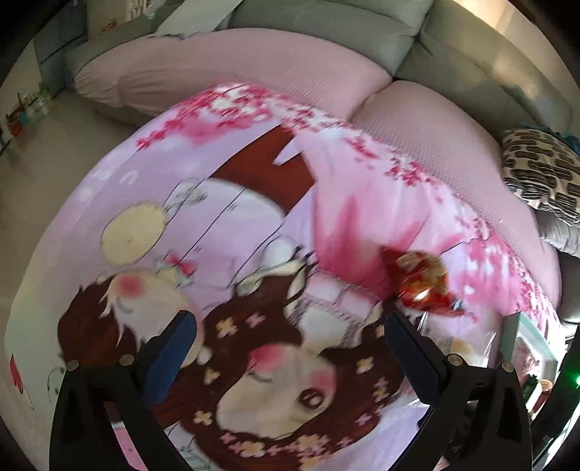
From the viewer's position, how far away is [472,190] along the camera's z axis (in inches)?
10.61

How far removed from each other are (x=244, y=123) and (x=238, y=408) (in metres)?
0.279

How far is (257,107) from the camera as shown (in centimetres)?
24.8

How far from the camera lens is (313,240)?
0.589 ft

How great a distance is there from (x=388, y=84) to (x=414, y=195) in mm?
565

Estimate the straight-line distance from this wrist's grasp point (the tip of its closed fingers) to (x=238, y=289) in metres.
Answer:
0.046

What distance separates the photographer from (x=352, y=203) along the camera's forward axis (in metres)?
0.202

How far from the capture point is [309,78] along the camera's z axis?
355 mm

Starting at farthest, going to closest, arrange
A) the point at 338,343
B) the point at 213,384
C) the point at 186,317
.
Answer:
the point at 338,343 > the point at 213,384 > the point at 186,317

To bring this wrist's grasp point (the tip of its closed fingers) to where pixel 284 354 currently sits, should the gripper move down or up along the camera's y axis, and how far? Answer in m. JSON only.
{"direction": "down", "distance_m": 0.041}

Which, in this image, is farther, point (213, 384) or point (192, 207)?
point (192, 207)

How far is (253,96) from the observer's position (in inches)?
10.33

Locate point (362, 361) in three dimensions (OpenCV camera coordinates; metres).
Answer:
(0.057, 0.087, 0.151)

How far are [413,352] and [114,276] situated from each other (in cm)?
20.4

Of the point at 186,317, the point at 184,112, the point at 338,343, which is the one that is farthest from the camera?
the point at 184,112

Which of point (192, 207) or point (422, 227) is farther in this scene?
point (422, 227)

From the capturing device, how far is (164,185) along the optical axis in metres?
0.175

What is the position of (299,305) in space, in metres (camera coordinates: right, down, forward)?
(0.008, 0.042, 0.163)

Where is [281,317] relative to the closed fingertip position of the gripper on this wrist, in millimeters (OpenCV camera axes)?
(-5, 15, 27)

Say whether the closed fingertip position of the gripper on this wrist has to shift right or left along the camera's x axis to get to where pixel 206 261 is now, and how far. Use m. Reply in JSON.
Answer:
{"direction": "left", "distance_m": 0.061}

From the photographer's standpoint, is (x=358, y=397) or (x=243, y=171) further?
(x=243, y=171)

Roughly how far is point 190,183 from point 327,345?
0.580ft

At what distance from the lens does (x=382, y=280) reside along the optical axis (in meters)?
0.180

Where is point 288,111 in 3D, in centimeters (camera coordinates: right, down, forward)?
(-0.1, -18.1, 25.3)

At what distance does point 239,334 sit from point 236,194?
0.112 meters

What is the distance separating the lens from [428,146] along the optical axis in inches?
11.54

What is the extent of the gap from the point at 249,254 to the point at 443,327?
0.636 feet
